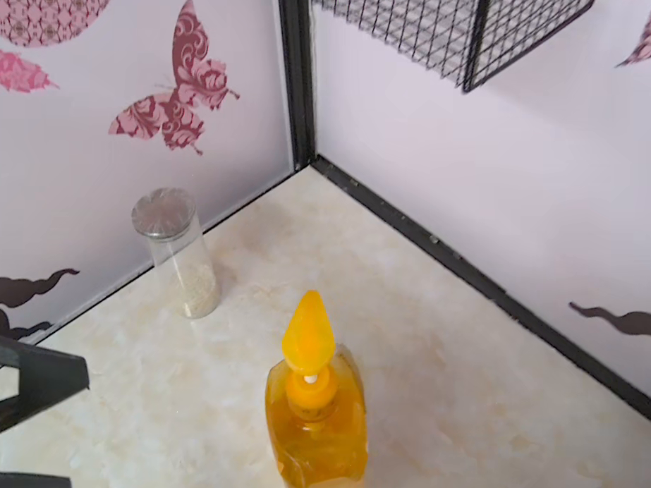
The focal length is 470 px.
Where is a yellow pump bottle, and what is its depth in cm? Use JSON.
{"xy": [314, 391], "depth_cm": 30.4}
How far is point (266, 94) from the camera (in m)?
0.69
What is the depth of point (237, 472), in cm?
50.3
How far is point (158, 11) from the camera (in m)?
0.53
